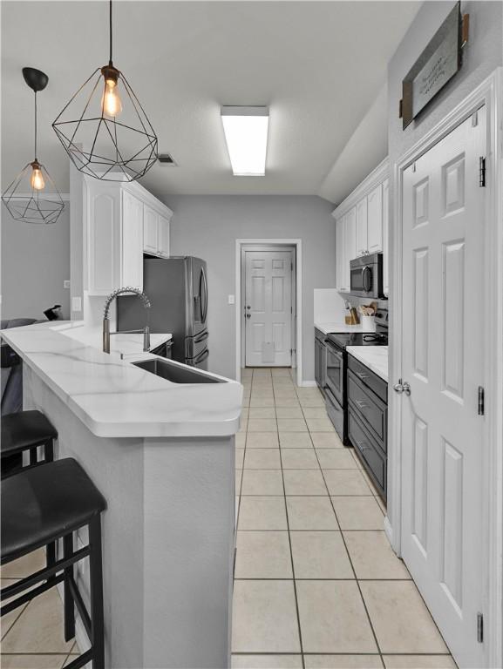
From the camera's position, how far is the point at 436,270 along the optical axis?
1.57 m

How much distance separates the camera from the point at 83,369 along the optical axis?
148 cm

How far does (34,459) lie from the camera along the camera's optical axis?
5.79ft

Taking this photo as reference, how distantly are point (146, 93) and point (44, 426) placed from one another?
2.22 metres

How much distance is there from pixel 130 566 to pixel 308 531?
1397mm

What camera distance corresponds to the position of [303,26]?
2.03 metres

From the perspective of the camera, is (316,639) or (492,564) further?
(316,639)

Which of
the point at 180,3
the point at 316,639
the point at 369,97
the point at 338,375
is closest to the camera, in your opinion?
the point at 316,639

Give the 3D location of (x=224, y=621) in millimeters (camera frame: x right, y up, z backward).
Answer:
(-69, -730, -1034)

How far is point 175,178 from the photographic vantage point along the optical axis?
4.64m

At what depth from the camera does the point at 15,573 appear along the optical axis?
72.7 inches

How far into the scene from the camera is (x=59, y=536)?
1013 millimetres

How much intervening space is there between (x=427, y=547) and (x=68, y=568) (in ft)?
4.53

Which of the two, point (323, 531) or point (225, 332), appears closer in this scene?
point (323, 531)

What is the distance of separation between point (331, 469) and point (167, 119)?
2.89 meters

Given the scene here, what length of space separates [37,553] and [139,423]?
1.59 meters

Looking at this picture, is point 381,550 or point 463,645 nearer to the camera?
point 463,645

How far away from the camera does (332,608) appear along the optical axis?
65.7 inches

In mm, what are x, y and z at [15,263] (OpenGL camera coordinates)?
(-3184, 958, -5488)

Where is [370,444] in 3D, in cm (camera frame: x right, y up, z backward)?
(79, -73, -269)

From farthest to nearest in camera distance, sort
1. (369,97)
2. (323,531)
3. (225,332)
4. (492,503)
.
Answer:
(225,332)
(369,97)
(323,531)
(492,503)

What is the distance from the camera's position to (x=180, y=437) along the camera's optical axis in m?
1.01

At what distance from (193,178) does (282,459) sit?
3.25 m
